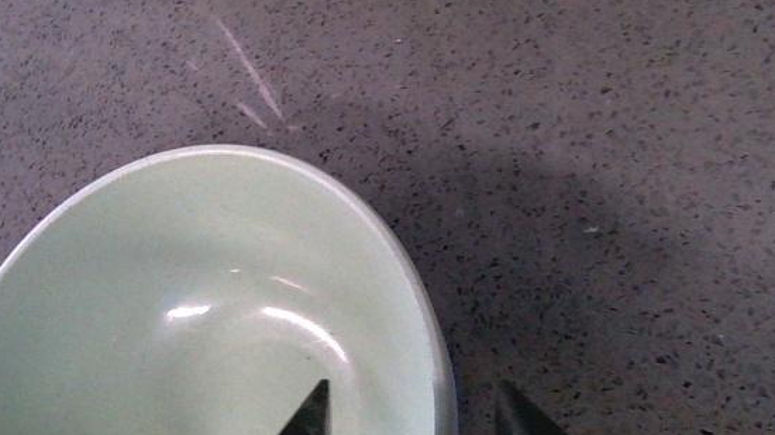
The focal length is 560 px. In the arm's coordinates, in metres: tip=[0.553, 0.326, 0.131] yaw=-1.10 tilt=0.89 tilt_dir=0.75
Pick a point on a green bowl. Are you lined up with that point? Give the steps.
Green bowl: at (147, 339)
Spot straight below the gripper: (461, 419)
Error right in the picture ≈ -0.094 m
Error up in the picture ≈ 0.023 m
Picture right, in the arm's axes = (cos(yaw), sin(yaw)) = (cos(-1.10), sin(-1.10)) = (0.454, -0.891)
Picture up, in the arm's axes = (-sin(yaw), cos(yaw)) = (0.891, 0.454)
Move = error right × picture right + error up × picture up = -0.094 × (0.454, -0.891) + 0.023 × (0.891, 0.454) = (-0.022, 0.094) m
New position = tip + move = (0.553, 0.326) + (-0.022, 0.094) = (0.531, 0.420) m
Length of the move = √((-0.022)² + 0.094²) = 0.097 m
Lined up (within 0.02 m)? 0.097 ≥ 0.02, so no
